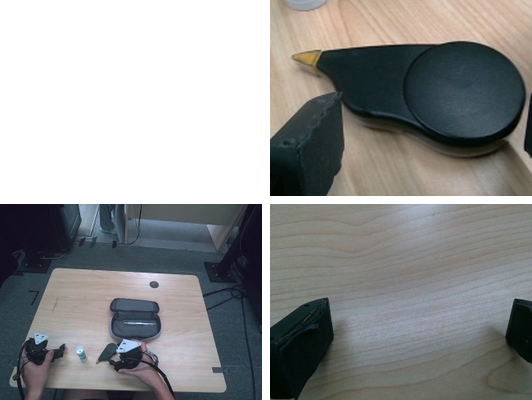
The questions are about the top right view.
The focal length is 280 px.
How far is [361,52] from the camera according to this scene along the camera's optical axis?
12.2 cm

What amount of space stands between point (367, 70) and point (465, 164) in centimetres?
5.5

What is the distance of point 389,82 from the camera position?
0.113m

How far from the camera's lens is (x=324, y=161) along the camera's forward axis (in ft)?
0.254

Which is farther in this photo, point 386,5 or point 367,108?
point 386,5

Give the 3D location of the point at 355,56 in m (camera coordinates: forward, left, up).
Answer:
(0.121, 0.019, 0.018)

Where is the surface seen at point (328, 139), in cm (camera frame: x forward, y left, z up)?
(8.0, 2.0, -1.2)

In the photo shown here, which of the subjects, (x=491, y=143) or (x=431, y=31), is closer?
(x=491, y=143)

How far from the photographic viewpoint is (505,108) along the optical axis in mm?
103

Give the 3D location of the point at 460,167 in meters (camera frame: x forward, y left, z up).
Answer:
(0.110, -0.024, -0.027)

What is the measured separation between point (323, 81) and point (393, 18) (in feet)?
0.174

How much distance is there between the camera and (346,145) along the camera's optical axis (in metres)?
0.118

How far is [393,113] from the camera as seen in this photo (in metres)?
0.106

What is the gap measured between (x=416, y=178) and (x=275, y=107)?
72mm

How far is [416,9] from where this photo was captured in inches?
6.21

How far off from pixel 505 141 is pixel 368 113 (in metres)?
0.053

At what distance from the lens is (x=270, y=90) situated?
0.442 feet

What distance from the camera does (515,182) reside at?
10.5 cm

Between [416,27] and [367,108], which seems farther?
[416,27]

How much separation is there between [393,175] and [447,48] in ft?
0.188

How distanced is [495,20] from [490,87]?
61 mm
